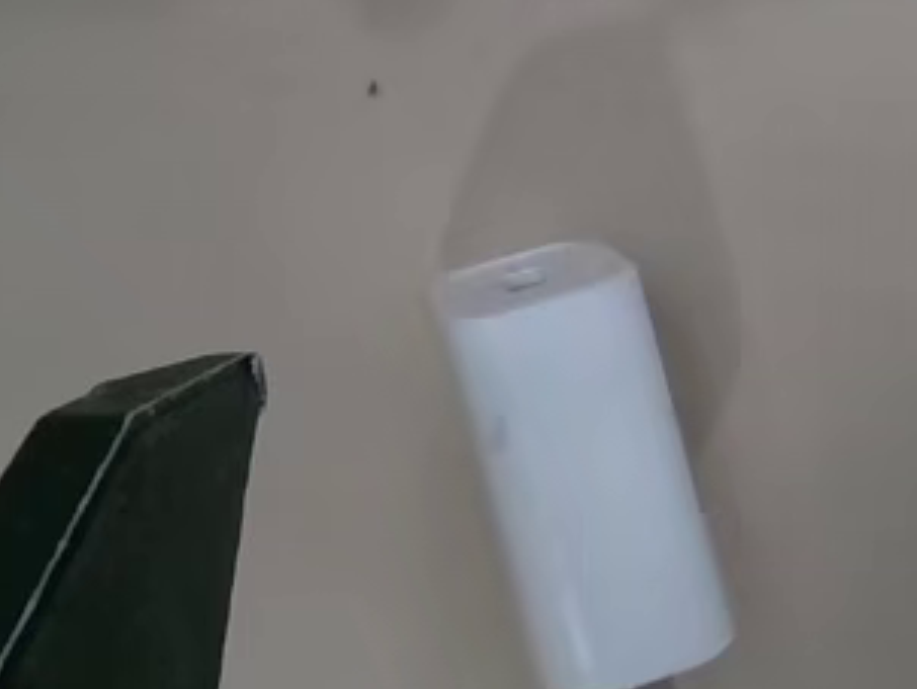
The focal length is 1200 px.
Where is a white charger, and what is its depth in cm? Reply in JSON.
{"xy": [578, 468], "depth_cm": 14.7}
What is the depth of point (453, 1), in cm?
15.4
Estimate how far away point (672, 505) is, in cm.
15.1
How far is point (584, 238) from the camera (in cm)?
16.1
